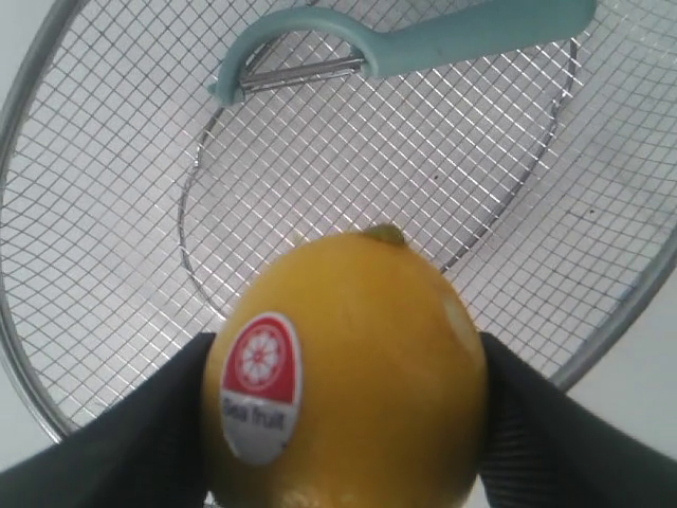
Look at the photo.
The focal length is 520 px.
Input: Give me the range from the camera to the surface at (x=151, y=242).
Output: The surface at (x=151, y=242) sits about 23.1 centimetres away.
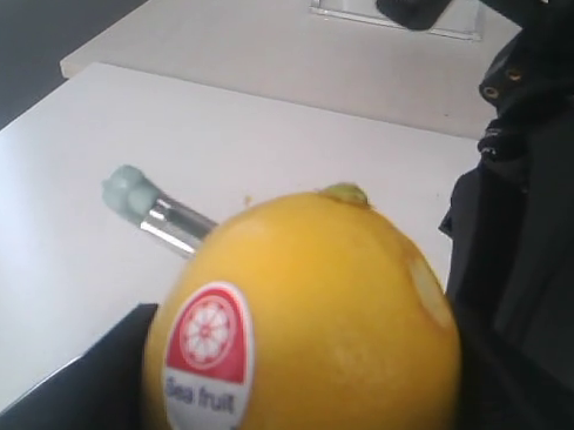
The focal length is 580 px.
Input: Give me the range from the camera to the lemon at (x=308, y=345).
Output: The lemon at (x=308, y=345) sits about 8.5 centimetres away.
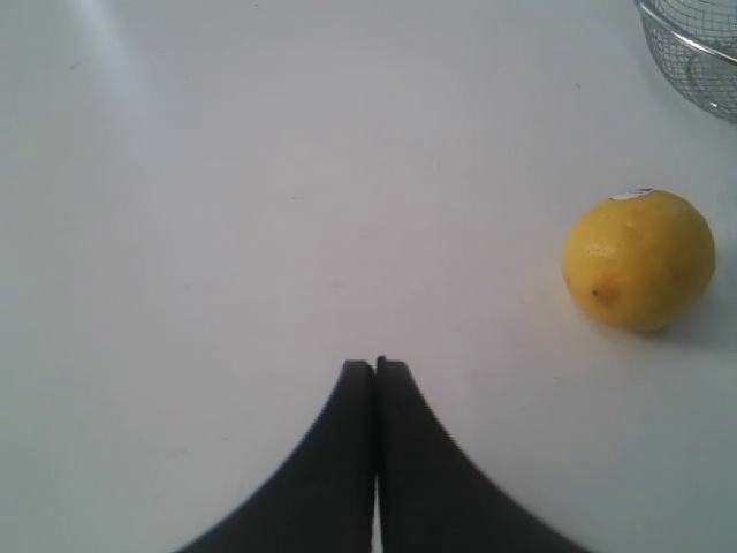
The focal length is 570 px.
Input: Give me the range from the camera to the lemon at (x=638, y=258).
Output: The lemon at (x=638, y=258) sits about 21.6 centimetres away.
